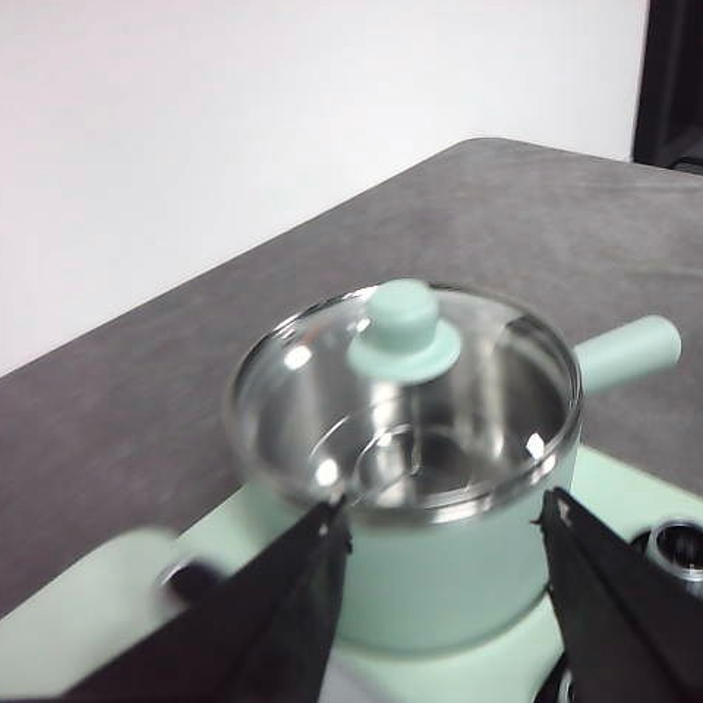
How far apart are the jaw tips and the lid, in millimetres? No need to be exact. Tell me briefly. 154 millimeters in a straight line.
